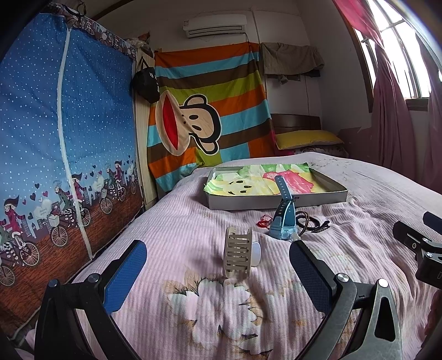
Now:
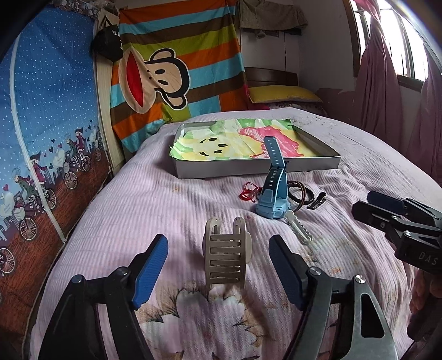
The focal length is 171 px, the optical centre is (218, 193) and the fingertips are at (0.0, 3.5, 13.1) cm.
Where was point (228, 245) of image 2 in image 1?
[241, 242]
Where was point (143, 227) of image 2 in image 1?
[180, 236]
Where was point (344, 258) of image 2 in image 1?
[336, 264]
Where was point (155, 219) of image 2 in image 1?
[190, 232]
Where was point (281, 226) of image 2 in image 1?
[287, 244]
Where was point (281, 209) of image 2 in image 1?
[287, 232]
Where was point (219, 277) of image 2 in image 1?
[232, 264]
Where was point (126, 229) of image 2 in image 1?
[167, 236]
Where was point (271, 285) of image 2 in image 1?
[272, 279]
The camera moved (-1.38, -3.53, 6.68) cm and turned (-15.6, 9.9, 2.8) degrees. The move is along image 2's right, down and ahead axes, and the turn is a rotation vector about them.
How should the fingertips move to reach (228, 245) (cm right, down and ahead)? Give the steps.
Match in image 1: (241, 242)
Lens distortion: small
Corrected for the turn = (241, 242) rotated by (15.6, -9.9, -2.8) degrees = (212, 193)
Disparity in y = 193 − 245 = -52 px
Pixels from centre = 193 − 193 = 0 px
Depth = (focal length × move down − pixels from centre × move ahead) / disparity = (171 × (-3.53) − 0 × 6.68) / (-52) = (-603.63 − 0) / (-52) = -603.63 / (-52) = 11.6 cm
Right of the camera ≈ 0.7 cm
Down from the camera ≈ 3.7 cm
Offset = (right, down, depth) − fingertips = (0.7, 3.7, 11.6) − (0.0, 3.5, 13.1) = (0.7, 0.2, -1.5) cm
Is that point where the fingertips would close? yes
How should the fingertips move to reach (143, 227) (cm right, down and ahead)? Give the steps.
Match in image 1: (180, 236)
Lens distortion: small
Corrected for the turn = (180, 236) rotated by (15.6, -9.9, -2.8) degrees = (150, 192)
Disparity in y = 192 − 227 = -35 px
Pixels from centre = 192 − 193 = -1 px
Depth = (focal length × move down − pixels from centre × move ahead) / disparity = (171 × (-3.53) − (-1) × 6.68) / (-35) = (-603.63 − (-6.68)) / (-35) = -596.95 / (-35) = 17.1 cm
Right of the camera ≈ -8.2 cm
Down from the camera ≈ 3.7 cm
Offset = (right, down, depth) − fingertips = (-8.2, 3.7, 17.1) − (0.0, 3.5, 13.1) = (-8.2, 0.2, 4.0) cm
Is that point where the fingertips would close? no
